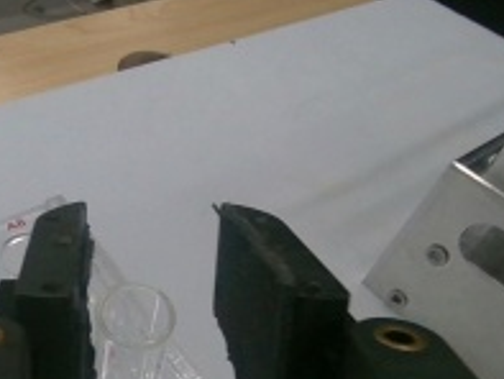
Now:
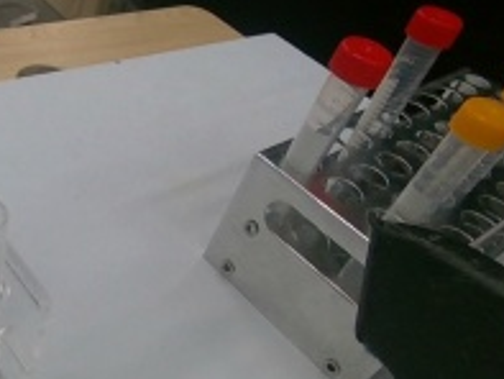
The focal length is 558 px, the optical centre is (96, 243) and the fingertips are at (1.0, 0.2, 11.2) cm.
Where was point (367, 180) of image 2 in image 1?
out of view
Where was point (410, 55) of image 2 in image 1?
out of view
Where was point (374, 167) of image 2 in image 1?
out of view
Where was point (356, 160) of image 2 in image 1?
out of view
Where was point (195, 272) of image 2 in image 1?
[355, 304]
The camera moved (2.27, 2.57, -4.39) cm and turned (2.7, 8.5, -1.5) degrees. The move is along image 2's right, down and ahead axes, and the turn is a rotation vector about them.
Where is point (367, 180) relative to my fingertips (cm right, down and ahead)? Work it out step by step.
Match in image 1: out of view, so can't triangulate
Estimated depth ≈ 26.0 cm
Right of the camera = (x − centre x) × depth / focal length = (367 − 96) × 26.0 / 558 = 12.6 cm
Down from the camera = (y − centre y) × depth / focal length = (180 − 243) × 26.0 / 558 = -2.9 cm
Offset = (right, down, depth) − fingertips = (12.6, -2.9, 26.0) − (1.0, 0.2, 11.2) = (11.6, -3.1, 14.8) cm
Between the fingers? no
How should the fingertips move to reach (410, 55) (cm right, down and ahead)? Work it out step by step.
Match in image 1: out of view, so can't triangulate
Estimated depth ≈ 26.3 cm
Right of the camera ≈ 15.0 cm
Down from the camera ≈ -9.0 cm
Offset = (right, down, depth) − fingertips = (15.0, -9.0, 26.3) − (1.0, 0.2, 11.2) = (14.0, -9.2, 15.1) cm
Between the fingers? no
